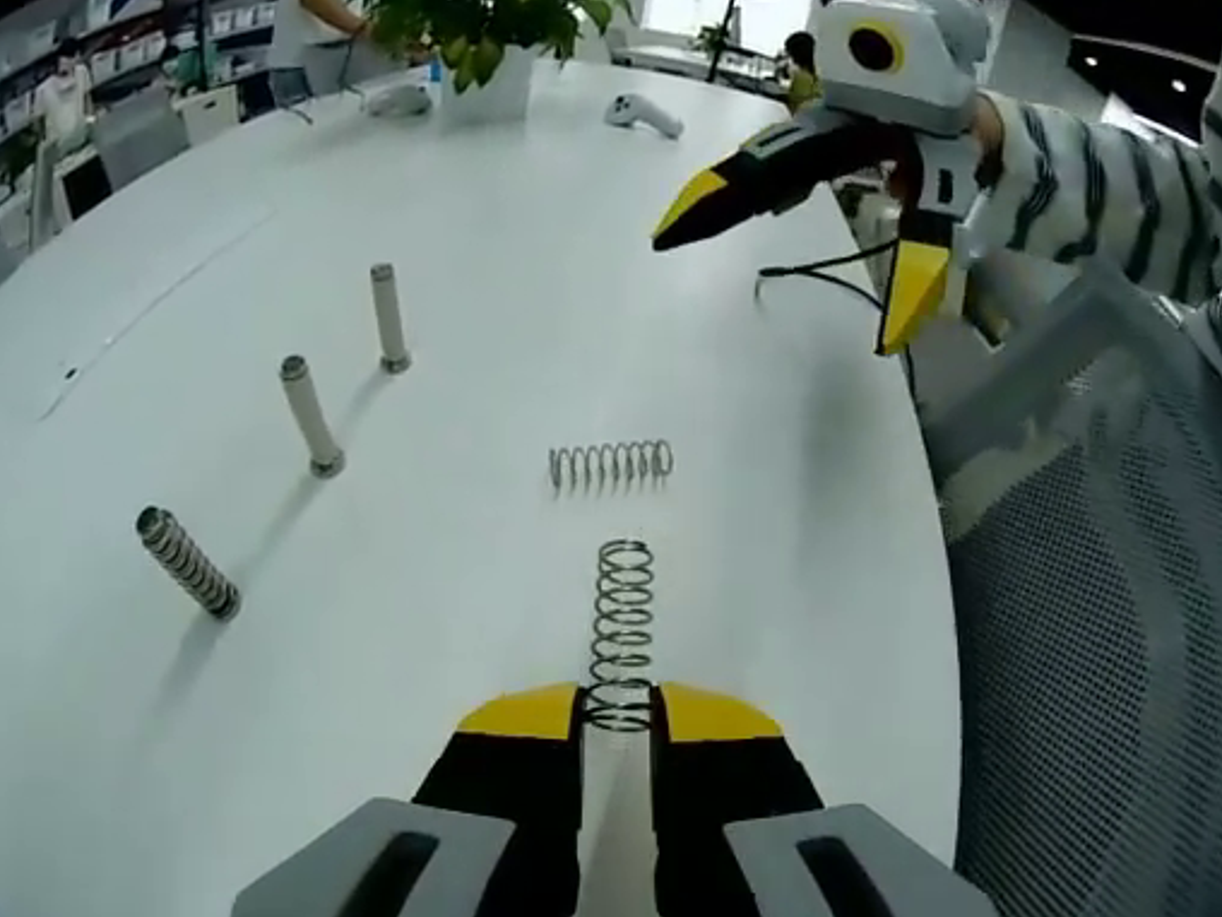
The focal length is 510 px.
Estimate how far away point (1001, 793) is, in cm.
14.7
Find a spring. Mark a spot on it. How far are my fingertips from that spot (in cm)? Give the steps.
Where the fingertips would meet: at (643, 690), depth: about 11.6 cm
Spring: at (609, 460), depth: about 23.0 cm
Forward = object depth - fingertip depth = 23.0 - 11.6 = 11.4 cm
Right of the fingertips: about -1.2 cm
Down from the fingertips: about -5.5 cm
Straight-line distance = sqrt(forward^2 + right^2 + down^2) = sqrt(11.4^2 + (-1.2)^2 + (-5.5)^2) = 12.7 cm
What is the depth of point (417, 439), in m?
0.221
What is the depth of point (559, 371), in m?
0.265
